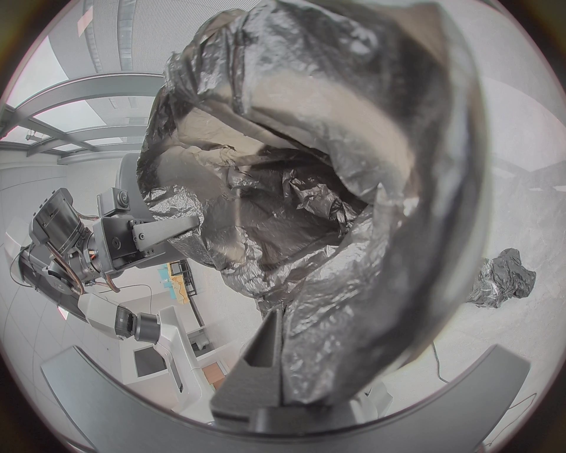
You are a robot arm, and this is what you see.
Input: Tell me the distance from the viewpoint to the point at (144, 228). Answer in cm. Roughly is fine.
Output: Its depth is about 12 cm.
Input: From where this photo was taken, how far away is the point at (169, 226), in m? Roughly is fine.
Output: 0.13 m, roughly.
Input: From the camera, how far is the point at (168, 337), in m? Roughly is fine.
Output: Around 0.28 m.
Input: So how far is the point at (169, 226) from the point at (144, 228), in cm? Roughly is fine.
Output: Straight line: 3 cm.
